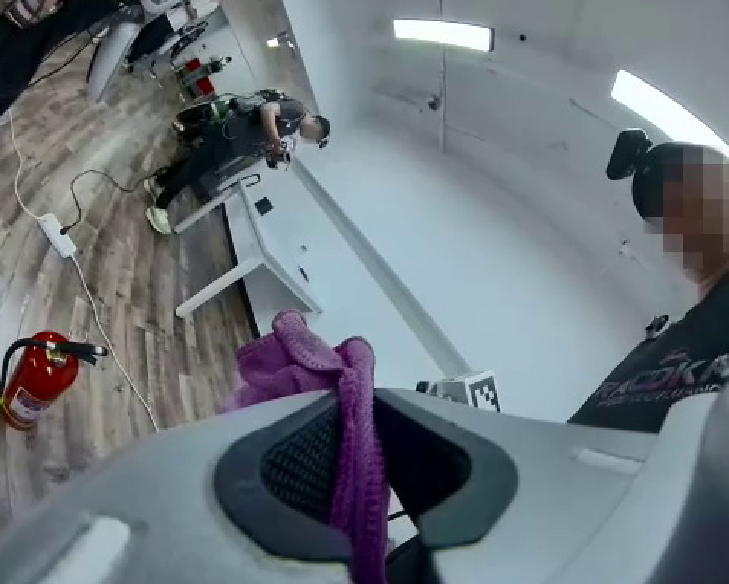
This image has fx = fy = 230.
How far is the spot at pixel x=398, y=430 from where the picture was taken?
approx. 0.09 m

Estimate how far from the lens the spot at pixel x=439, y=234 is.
approx. 2.05 m

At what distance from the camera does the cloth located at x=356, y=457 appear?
approx. 0.09 m

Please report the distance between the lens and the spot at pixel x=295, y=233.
approx. 2.58 m

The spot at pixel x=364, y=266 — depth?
approx. 2.19 m

